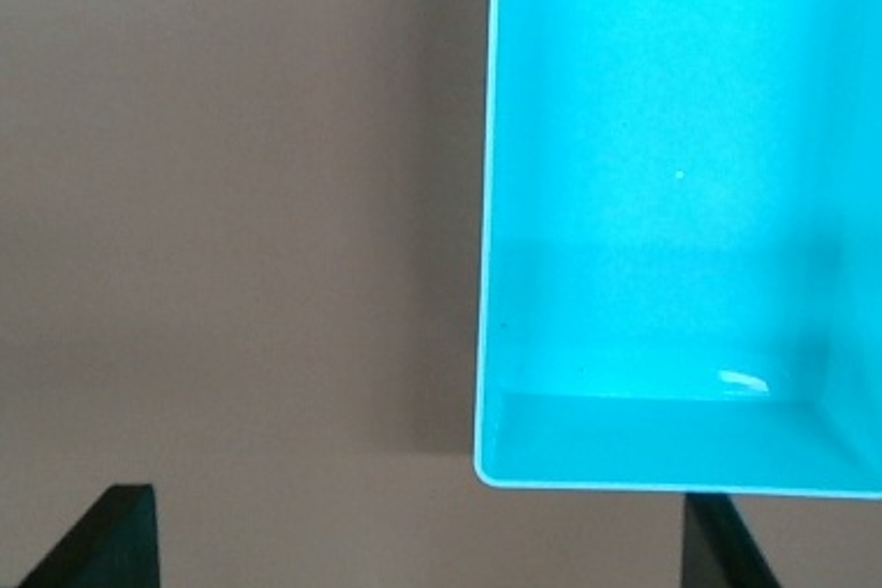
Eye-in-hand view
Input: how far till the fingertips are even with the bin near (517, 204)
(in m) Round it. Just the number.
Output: 0.40
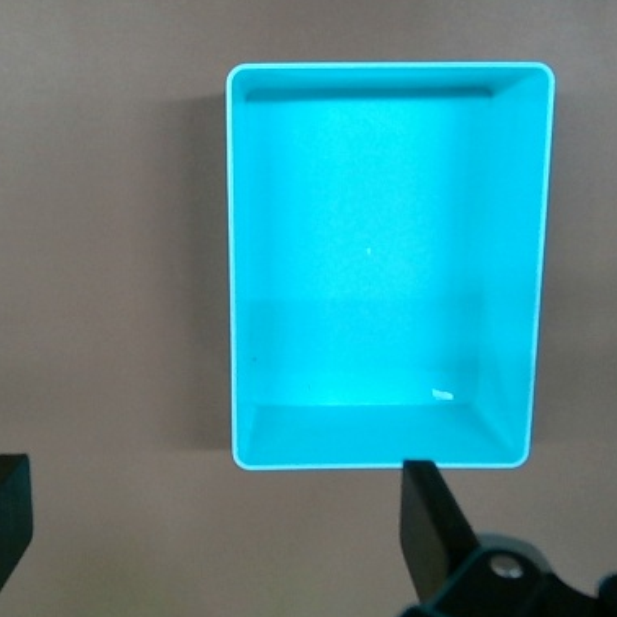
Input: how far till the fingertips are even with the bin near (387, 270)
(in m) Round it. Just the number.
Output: 0.41
